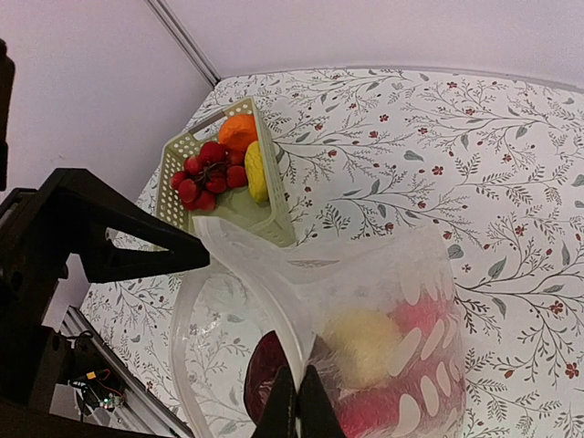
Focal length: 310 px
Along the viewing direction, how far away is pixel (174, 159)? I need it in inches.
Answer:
Around 22.8 inches.
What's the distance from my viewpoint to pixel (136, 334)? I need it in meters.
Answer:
It's 0.475 meters away.
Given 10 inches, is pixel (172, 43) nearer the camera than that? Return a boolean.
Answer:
False
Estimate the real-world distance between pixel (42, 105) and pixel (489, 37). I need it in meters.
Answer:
Approximately 0.869 meters.
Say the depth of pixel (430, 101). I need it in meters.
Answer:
The camera is 0.466 meters from pixel (430, 101).
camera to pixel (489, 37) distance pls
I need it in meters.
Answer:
Close to 0.400 meters.
